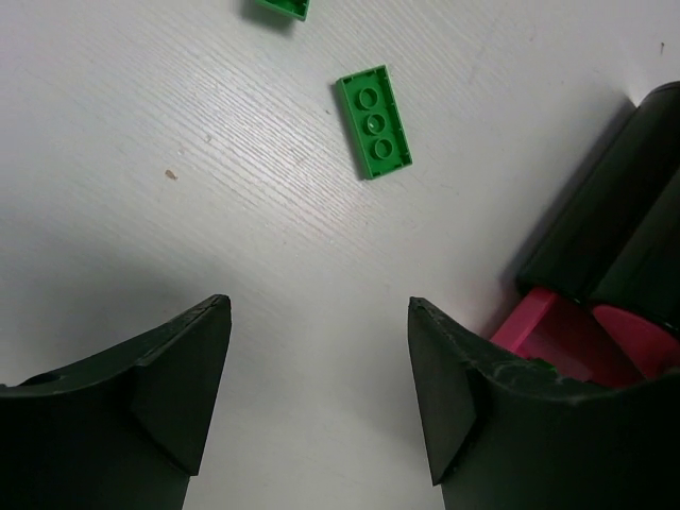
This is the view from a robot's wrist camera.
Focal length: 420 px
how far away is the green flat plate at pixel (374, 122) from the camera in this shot approx. 0.266 m
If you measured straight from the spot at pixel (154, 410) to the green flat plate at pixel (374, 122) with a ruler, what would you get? approx. 0.224 m
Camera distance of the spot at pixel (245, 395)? approx. 0.269 m
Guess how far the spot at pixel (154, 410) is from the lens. approx. 0.089 m
